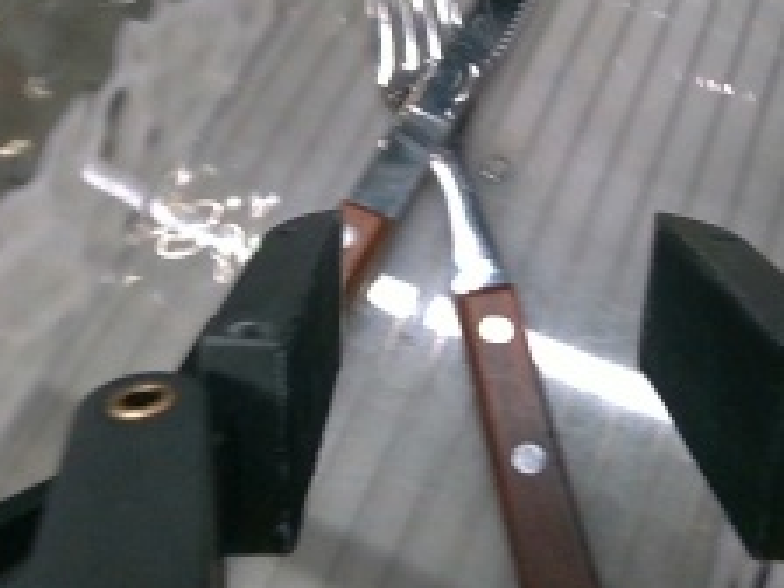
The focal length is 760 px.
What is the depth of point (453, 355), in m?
0.170
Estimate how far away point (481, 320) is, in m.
0.169
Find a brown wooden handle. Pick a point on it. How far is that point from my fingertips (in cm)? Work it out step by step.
Where the fingertips would meet: pixel (479, 258), depth ≈ 11.2 cm
Brown wooden handle: pixel (547, 533), depth ≈ 14.8 cm
Ahead = object depth - fingertip depth = 14.8 - 11.2 = 3.6 cm
Right of the fingertips ≈ 1.6 cm
Down from the fingertips ≈ 5.6 cm
Total distance = √(ahead² + right² + down²) = √(3.6² + 1.6² + 5.6²) = 6.8 cm
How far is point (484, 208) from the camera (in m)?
0.187
